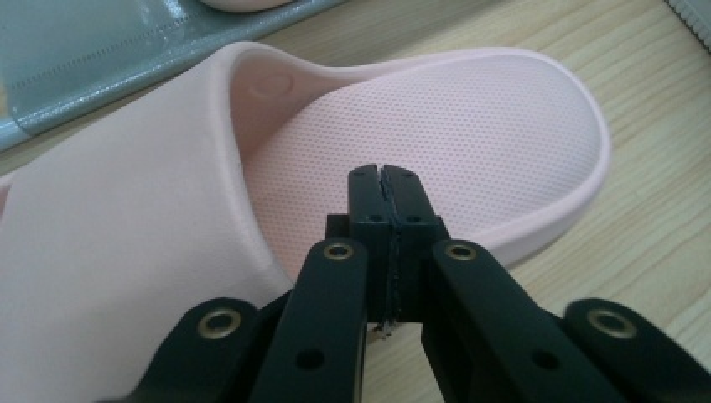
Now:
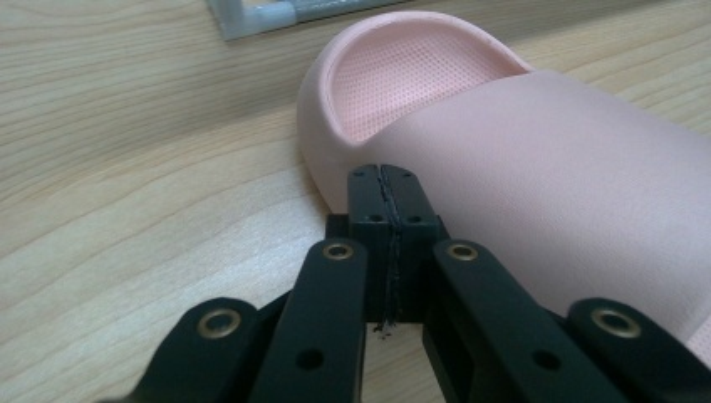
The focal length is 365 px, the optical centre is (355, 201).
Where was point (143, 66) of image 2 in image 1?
out of view
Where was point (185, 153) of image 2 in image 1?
out of view
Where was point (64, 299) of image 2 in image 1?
out of view
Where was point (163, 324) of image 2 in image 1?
out of view
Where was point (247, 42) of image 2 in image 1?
out of view
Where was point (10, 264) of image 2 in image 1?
out of view
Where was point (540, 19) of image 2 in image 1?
[346, 57]
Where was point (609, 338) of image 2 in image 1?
on the gripper
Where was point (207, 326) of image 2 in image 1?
on the gripper
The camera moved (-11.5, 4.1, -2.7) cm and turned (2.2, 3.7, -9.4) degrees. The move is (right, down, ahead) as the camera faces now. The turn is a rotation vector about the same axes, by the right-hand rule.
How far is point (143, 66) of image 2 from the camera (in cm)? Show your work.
Match in image 1: out of view, so can't triangulate
Depth ~ 15.5 cm
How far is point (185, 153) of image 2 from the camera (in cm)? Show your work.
Match in image 1: out of view, so can't triangulate
Depth ~ 14.4 cm
